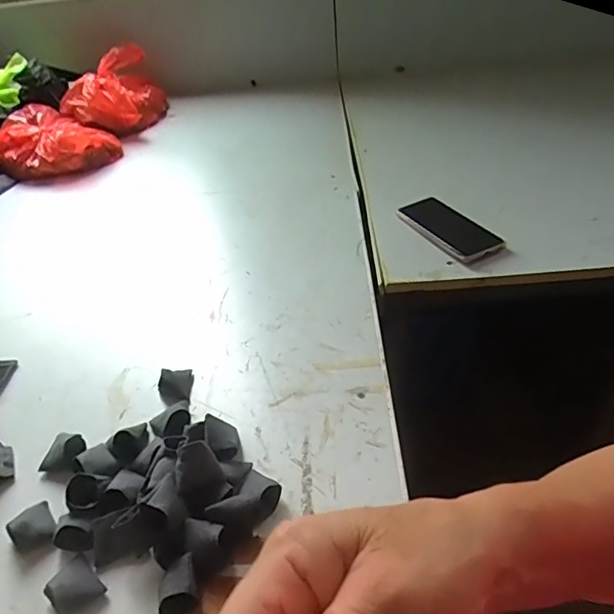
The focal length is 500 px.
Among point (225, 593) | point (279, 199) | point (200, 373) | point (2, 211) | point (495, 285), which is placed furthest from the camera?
point (2, 211)

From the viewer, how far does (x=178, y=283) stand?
0.71 m

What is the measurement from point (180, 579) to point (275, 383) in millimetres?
227

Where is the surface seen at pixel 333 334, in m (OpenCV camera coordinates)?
(0.032, 0.033, 0.604)

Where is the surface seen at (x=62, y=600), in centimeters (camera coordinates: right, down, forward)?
(-19.1, 22.9, 39.2)

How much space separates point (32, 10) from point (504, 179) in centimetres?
120.0

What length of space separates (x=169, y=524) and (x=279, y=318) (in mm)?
294

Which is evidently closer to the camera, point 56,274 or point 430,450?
point 56,274

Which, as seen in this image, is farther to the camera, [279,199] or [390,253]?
[279,199]

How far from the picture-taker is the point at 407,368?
87.5 cm

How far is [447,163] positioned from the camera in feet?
2.89

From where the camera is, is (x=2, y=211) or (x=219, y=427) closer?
(x=219, y=427)

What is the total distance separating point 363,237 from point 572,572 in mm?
561

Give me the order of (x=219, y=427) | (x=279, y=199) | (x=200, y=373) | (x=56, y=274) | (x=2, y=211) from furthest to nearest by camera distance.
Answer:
(x=2, y=211), (x=279, y=199), (x=56, y=274), (x=200, y=373), (x=219, y=427)

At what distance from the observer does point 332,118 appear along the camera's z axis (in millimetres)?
1056

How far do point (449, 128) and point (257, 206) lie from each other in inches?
12.76

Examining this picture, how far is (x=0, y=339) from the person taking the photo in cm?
64.7

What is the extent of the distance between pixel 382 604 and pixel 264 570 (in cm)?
3.9

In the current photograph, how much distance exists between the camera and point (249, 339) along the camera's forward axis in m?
0.61

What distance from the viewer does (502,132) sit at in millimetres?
780

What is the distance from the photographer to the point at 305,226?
78.0 cm

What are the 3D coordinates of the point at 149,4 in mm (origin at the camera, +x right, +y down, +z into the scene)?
(-373, -713, 1184)

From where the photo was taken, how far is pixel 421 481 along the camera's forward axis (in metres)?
1.04
